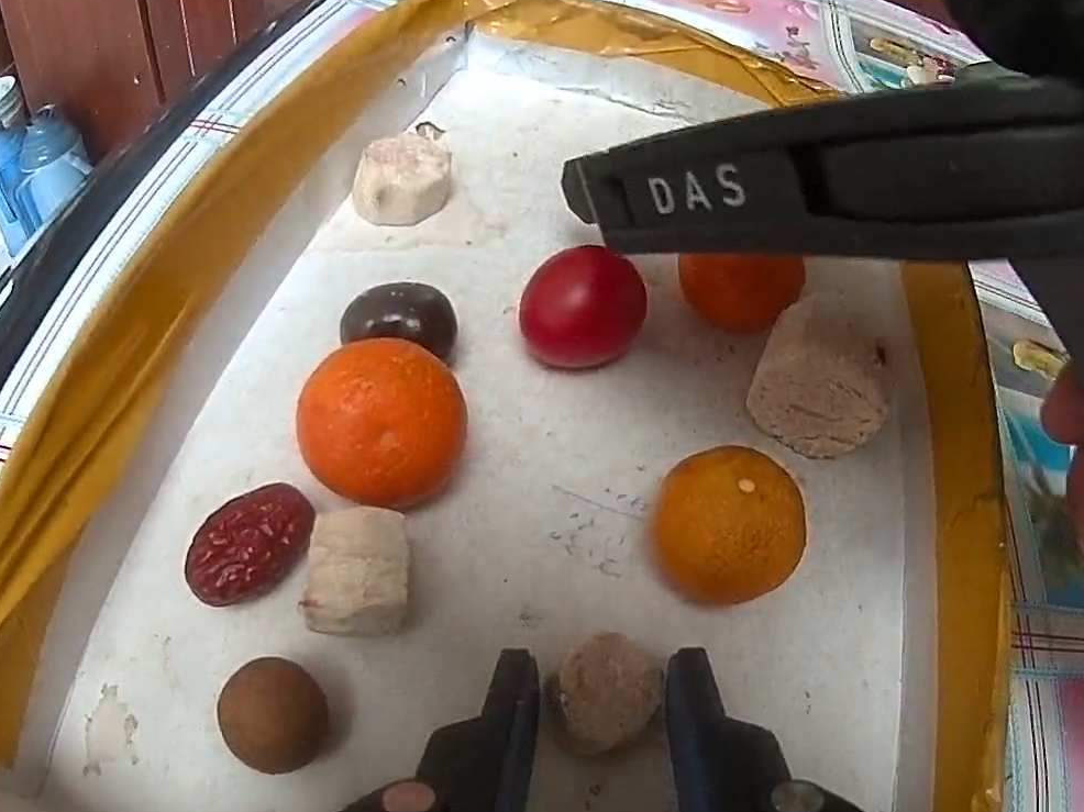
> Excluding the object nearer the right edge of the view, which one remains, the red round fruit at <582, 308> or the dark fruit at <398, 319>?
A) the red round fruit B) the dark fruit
B)
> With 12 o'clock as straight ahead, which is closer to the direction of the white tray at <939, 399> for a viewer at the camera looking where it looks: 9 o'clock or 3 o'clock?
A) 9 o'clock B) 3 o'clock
B)
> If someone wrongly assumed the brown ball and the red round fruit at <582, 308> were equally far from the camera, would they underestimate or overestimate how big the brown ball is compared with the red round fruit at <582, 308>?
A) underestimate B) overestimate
B)
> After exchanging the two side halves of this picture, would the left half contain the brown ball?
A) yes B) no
B)
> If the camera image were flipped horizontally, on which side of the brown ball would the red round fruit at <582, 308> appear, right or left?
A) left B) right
A)
